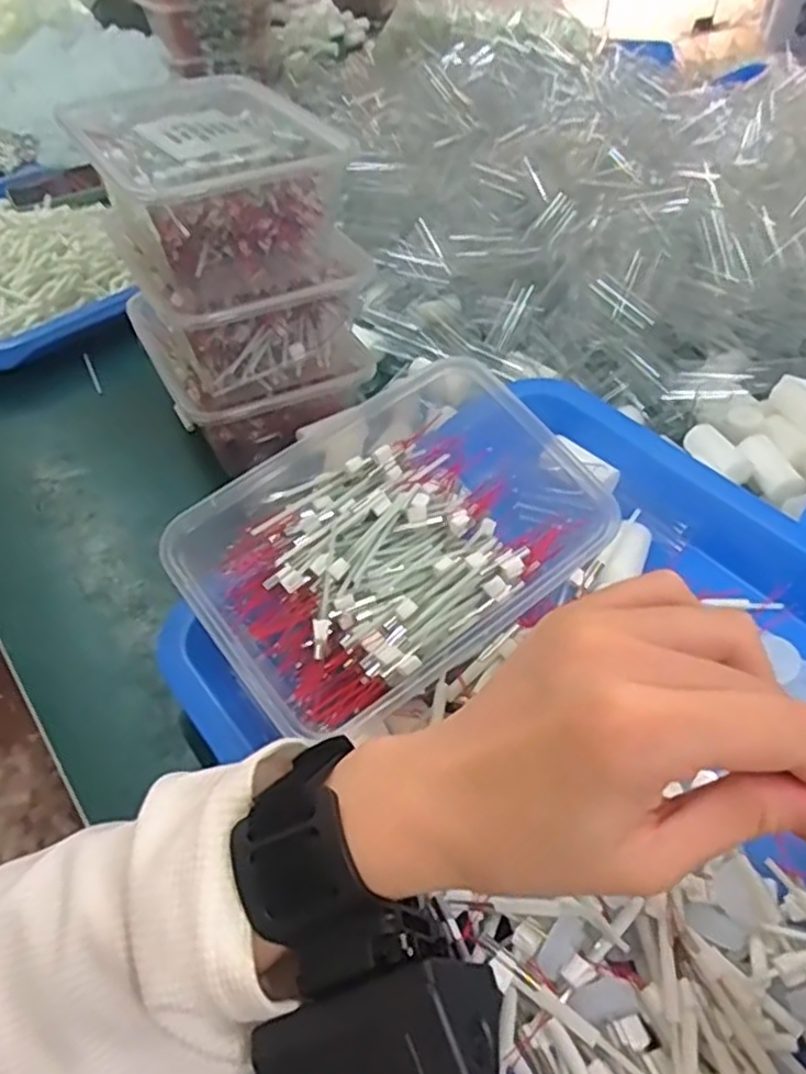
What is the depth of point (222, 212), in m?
0.39
